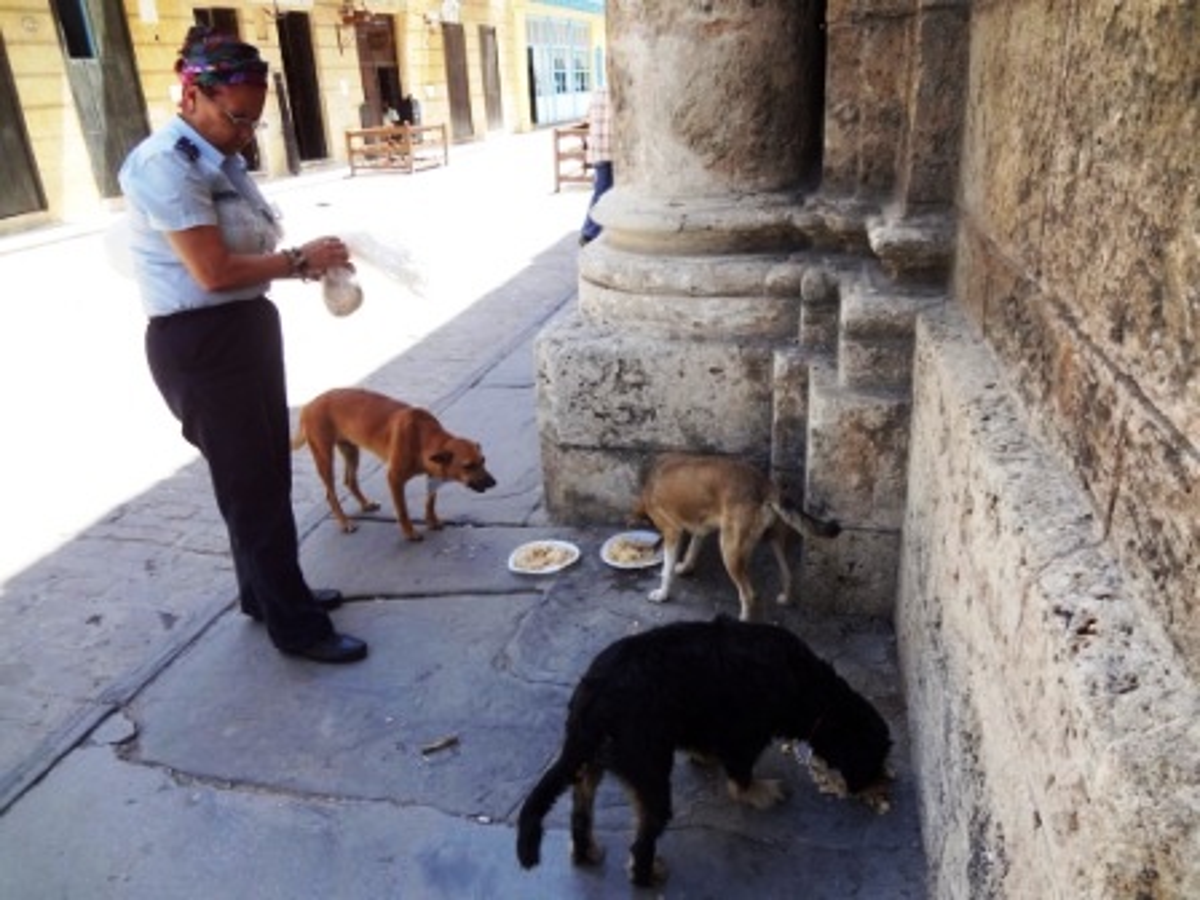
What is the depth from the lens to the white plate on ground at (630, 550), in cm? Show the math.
Opposite edges: (599, 552), (660, 548)
Physical size across the line of sight ~ 25.4 cm
Size in the image = sqrt((660 - 599)**2 + (552 - 548)**2) = 61 px
Focal length ~ 940 px
Distance = focal length * physical size / size in the image = 940 * 25.4 / 61 = 391.4 cm
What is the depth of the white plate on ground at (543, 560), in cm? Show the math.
Opposite edges: (507, 557), (580, 557)
Physical size across the line of sight ~ 30.0 cm
Size in the image = 580 - 507 = 73 px
Distance = focal length * physical size / size in the image = 940 * 30.0 / 73 = 386.3 cm
